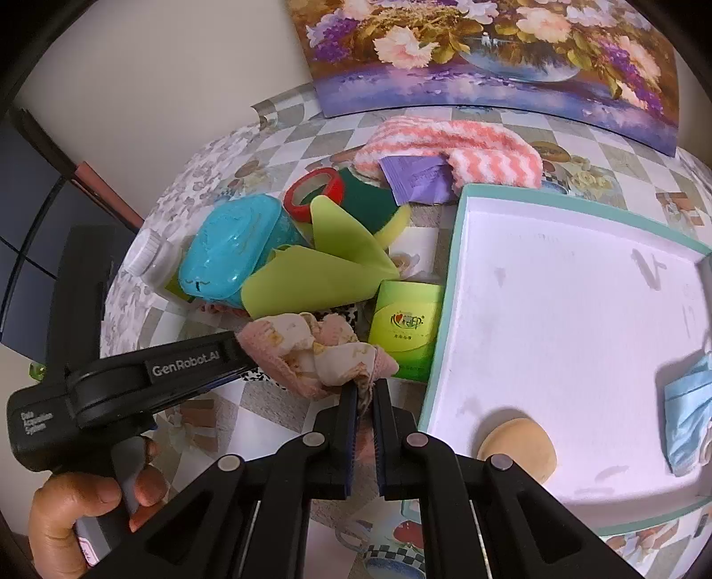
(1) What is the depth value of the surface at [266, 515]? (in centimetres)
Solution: That's 4.6 cm.
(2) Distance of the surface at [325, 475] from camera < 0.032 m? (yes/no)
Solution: No.
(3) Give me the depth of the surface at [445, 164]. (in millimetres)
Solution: Maybe 185 mm.
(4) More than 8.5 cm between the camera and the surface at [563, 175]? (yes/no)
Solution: Yes.
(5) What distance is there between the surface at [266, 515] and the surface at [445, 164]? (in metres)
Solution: Around 0.231 m, point to point.
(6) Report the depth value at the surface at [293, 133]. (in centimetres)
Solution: Roughly 37.9 cm from the viewpoint.
